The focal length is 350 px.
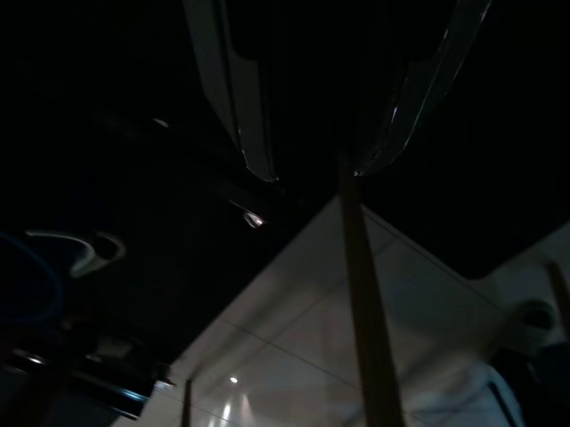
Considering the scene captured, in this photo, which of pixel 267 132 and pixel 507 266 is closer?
pixel 267 132

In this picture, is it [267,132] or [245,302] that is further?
[245,302]

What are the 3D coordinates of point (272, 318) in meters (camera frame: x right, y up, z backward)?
(-0.036, -0.305, -1.036)

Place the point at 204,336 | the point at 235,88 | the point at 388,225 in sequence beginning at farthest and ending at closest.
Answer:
the point at 204,336, the point at 388,225, the point at 235,88

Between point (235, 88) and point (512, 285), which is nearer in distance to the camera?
point (235, 88)

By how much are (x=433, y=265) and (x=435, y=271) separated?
0.024 meters

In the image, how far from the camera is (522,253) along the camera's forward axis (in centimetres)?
88.4

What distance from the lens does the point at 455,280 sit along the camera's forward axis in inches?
36.98

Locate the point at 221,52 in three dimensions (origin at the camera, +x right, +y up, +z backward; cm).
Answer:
(-1.2, 3.1, -6.9)

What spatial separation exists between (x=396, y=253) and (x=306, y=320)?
0.342 metres

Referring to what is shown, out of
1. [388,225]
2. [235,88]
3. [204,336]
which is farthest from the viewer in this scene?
[204,336]

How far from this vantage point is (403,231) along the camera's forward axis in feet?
2.842

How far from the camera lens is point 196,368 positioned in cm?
121.5

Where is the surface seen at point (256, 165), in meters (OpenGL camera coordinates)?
(-0.008, 0.013, -0.097)

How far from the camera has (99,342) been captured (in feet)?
3.451

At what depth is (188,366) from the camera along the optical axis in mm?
1209

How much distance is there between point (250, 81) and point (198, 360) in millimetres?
1263

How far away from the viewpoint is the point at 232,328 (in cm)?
107.7

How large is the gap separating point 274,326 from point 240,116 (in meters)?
1.037

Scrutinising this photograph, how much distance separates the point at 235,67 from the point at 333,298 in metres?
0.979

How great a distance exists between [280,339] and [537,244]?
0.748 metres

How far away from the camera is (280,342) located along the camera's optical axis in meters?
1.109

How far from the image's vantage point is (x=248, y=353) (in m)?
1.152
